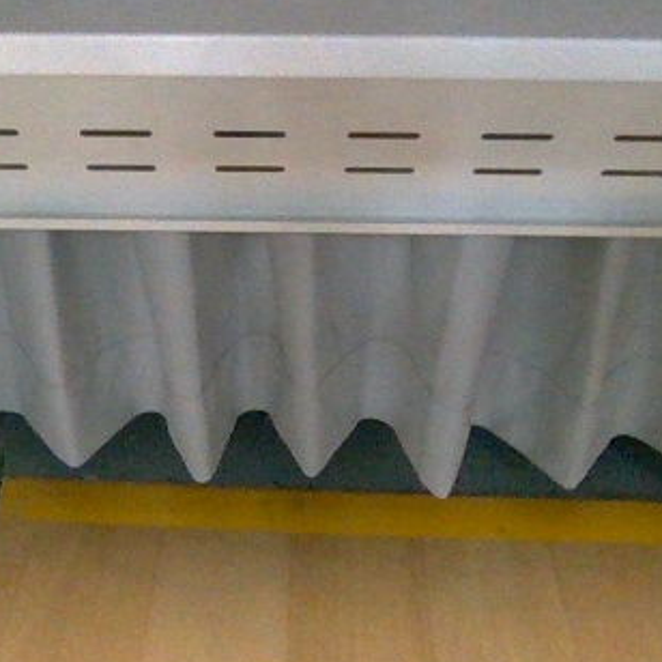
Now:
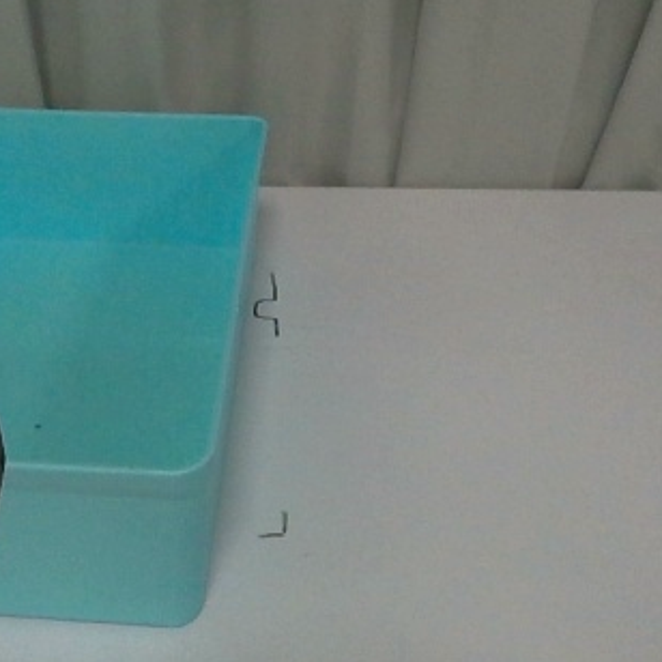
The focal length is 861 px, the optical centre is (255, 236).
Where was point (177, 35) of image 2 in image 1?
hidden
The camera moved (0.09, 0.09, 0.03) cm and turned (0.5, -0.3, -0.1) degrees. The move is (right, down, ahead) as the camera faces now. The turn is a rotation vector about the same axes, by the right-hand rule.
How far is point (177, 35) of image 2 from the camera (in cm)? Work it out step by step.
Match in image 1: hidden, so can't triangulate
Estimated depth ≈ 60.0 cm
